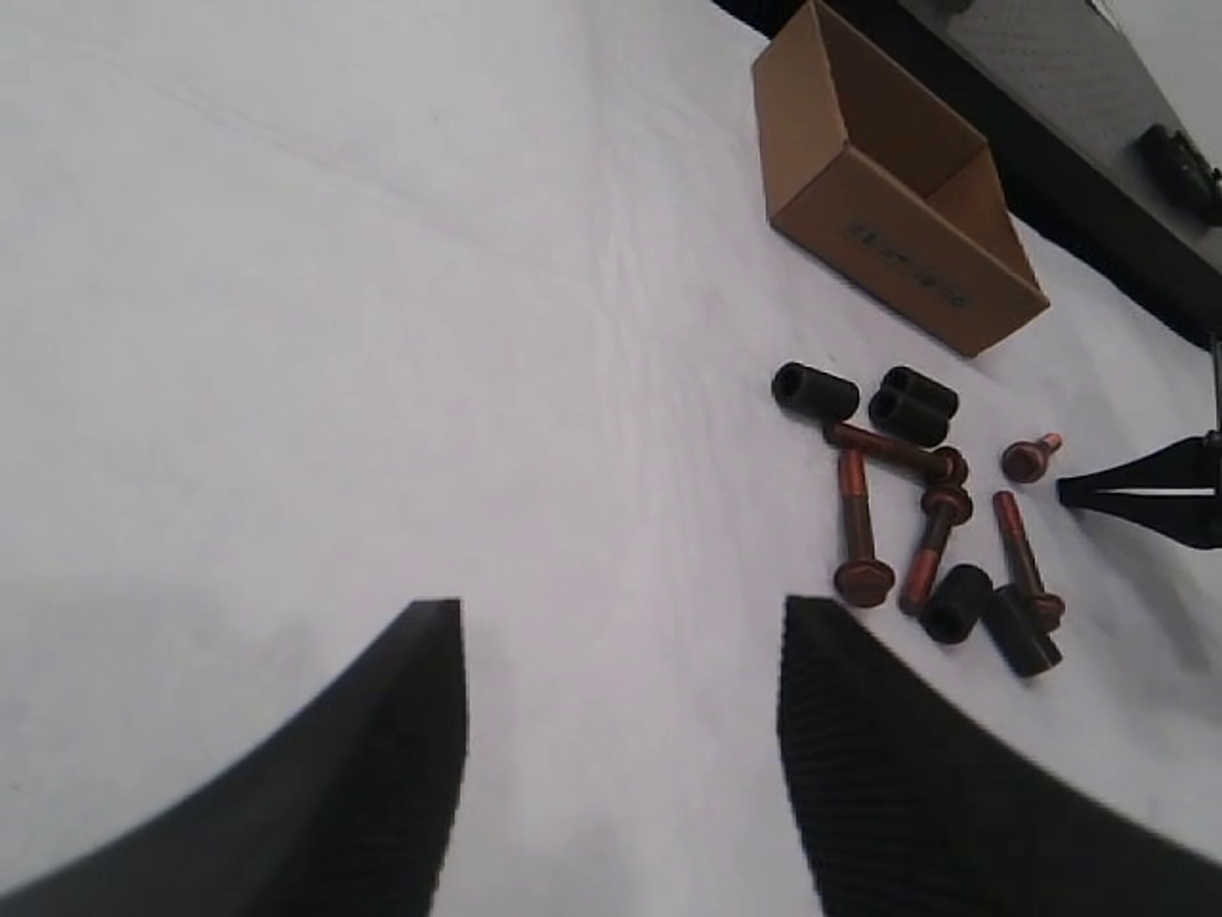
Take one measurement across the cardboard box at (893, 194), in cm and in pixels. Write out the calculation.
Actual size ≈ 19.9 cm
Edge pixels: (754, 77), (1036, 315)
Size in the image = √((1036 − 754)² + (315 − 77)²) = 369 px
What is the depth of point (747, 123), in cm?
50.5
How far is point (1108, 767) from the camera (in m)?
0.379
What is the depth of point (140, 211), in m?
0.243
